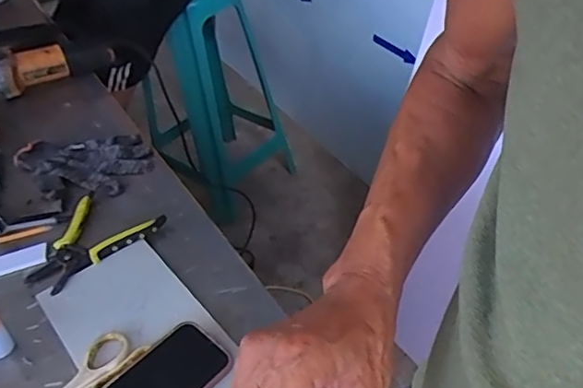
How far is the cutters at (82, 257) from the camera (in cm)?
70.0
